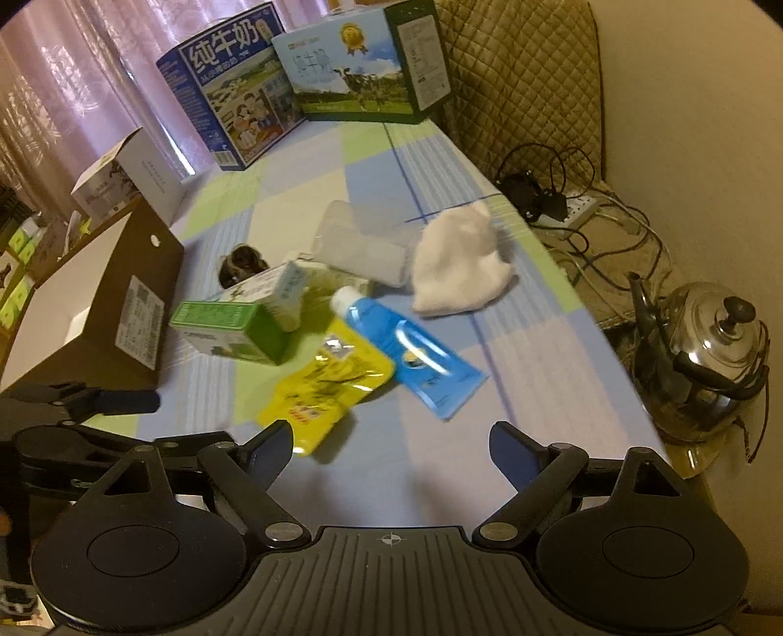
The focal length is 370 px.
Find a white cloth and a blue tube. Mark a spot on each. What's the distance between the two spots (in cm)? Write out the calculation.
White cloth: at (458, 272), depth ~ 28.7 cm
Blue tube: at (430, 370), depth ~ 27.1 cm
Offset across the image ~ 8.0 cm
Depth offset = 28.7 - 27.1 = 1.6 cm
Straight-line distance = sqrt(offset across the image**2 + depth offset**2) = sqrt(8.0**2 + 1.6**2) = 8.2 cm
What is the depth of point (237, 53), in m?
0.451
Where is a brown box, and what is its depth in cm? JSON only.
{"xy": [93, 321], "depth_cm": 27.8}
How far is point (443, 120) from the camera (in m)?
0.652
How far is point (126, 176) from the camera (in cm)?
44.8
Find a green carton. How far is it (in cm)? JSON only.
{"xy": [232, 329], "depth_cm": 28.5}
